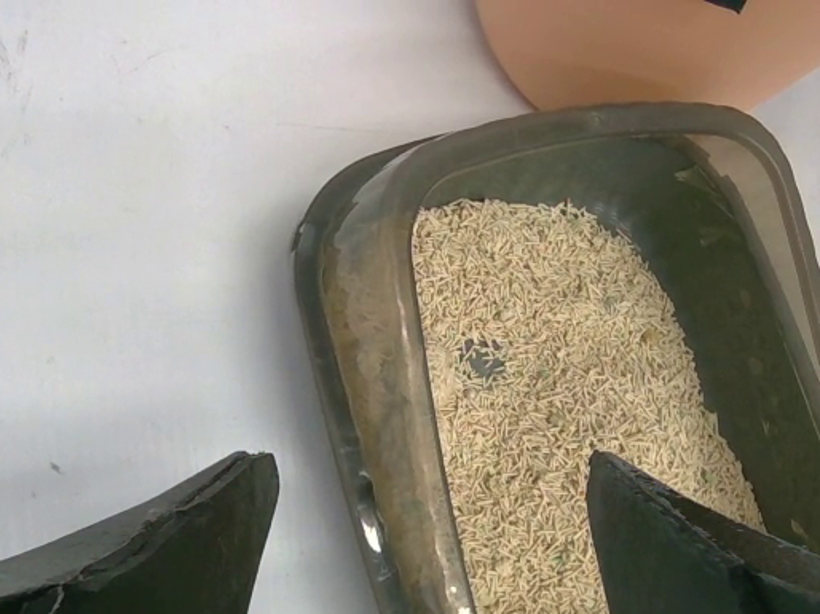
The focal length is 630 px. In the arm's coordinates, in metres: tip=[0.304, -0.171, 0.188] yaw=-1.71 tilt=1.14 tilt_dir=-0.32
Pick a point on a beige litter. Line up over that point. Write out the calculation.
Beige litter: at (560, 359)
Going straight down, the gripper lands at: (304, 499)
Error right in the picture ≈ 0.136 m
Error up in the picture ≈ 0.080 m
Picture right, in the arm's axes = (cos(yaw), sin(yaw)) = (cos(-1.71), sin(-1.71)) = (-0.139, -0.990)
Picture up, in the arm's axes = (-sin(yaw), cos(yaw)) = (0.990, -0.139)
Move = error right × picture right + error up × picture up = 0.136 × (-0.139, -0.990) + 0.080 × (0.990, -0.139) = (0.060, -0.146) m
Target = tip + move = (0.304, -0.171) + (0.060, -0.146) = (0.364, -0.317) m
Length of the move = √(0.060² + (-0.146)²) = 0.158 m
Lined up to begin with (within 0.02 m)? 0.158 ≥ 0.02, so no
